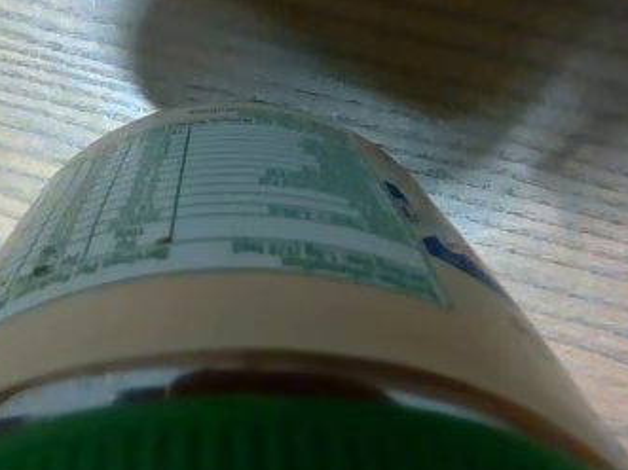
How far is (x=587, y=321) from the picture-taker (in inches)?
5.22

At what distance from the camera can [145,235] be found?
6.7 centimetres

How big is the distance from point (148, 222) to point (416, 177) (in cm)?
5.1

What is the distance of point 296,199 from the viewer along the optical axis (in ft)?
0.239

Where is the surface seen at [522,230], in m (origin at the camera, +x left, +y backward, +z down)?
(-0.035, -0.111, -0.001)

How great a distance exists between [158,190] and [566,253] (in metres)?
0.075

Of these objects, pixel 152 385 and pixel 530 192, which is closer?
pixel 152 385

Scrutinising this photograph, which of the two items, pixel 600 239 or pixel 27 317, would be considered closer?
pixel 27 317

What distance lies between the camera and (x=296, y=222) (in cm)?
6.9

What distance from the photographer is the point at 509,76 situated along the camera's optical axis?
0.277 feet

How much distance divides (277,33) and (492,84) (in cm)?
2.9

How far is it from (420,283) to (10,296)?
46 mm

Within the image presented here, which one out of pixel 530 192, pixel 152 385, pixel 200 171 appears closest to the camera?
pixel 152 385

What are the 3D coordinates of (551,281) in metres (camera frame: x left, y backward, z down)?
(-0.044, -0.123, 0.009)

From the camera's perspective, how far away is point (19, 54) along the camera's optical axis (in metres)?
0.095

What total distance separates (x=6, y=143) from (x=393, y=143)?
0.077m

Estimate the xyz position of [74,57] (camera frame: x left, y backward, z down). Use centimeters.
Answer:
(3.8, -9.4, -2.9)

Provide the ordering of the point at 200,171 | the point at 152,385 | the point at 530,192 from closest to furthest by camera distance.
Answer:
the point at 152,385, the point at 200,171, the point at 530,192

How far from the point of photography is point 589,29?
77 millimetres

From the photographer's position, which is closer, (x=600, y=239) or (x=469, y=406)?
(x=469, y=406)

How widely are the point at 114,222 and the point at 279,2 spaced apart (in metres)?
0.036

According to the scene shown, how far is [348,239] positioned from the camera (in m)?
0.069

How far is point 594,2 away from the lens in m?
0.074
